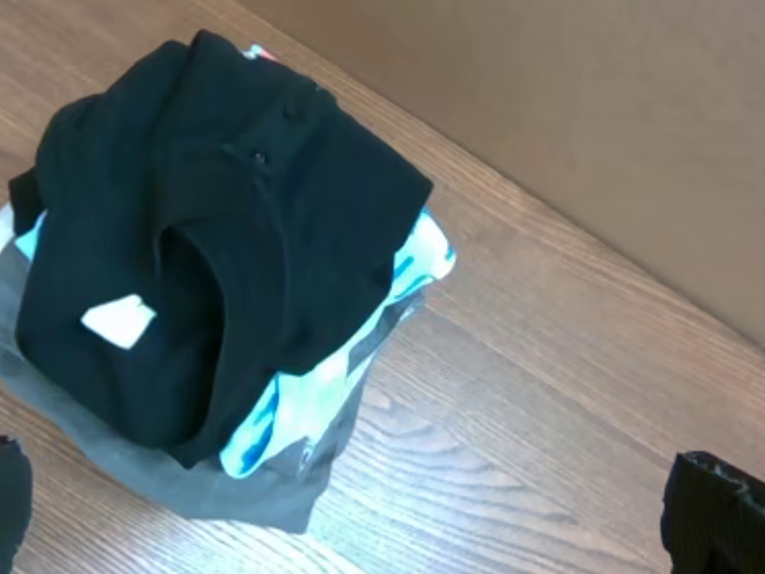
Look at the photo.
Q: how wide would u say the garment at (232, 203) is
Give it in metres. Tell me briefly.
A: Around 0.213 m, I'd say.
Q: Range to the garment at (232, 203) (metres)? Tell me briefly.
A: 0.345 m from the camera.
